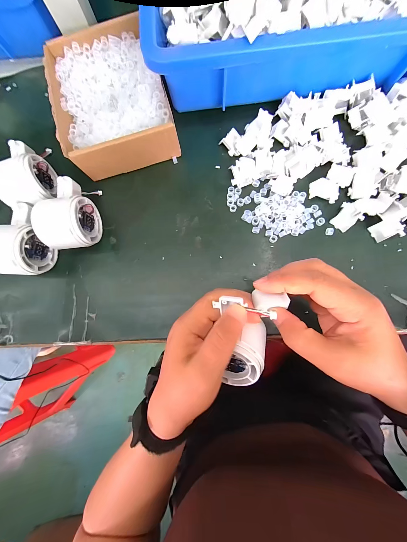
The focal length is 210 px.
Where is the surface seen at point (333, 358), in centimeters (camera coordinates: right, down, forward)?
(9.5, 6.5, 15.2)

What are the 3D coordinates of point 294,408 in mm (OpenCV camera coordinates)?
(141, 212, 318)

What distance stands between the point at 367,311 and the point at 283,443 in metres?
0.26

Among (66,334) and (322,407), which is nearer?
(66,334)

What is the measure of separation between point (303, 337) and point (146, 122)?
29.1 cm

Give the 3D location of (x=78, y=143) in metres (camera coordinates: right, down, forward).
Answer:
(-0.154, -0.158, 0.256)

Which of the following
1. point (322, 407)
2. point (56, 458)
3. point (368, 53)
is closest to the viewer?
point (368, 53)

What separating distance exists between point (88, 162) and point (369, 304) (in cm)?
32.5

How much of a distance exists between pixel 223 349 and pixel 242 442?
0.24 m

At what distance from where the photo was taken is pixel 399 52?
0.736 feet

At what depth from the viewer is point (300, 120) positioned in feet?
0.87

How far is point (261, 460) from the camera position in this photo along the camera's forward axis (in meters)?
0.29

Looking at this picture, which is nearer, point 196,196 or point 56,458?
point 196,196

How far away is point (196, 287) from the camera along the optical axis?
257 millimetres

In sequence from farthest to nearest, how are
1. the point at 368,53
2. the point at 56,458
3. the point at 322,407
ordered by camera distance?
the point at 56,458
the point at 322,407
the point at 368,53

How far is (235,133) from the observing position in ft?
0.89

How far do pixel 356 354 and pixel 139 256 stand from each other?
241 millimetres

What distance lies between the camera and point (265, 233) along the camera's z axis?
260 millimetres

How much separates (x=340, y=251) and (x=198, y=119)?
0.851ft

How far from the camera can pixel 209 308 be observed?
18.0 cm

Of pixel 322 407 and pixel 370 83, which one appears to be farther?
pixel 322 407

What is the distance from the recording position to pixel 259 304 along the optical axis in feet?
0.60

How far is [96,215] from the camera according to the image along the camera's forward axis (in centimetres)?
26.6
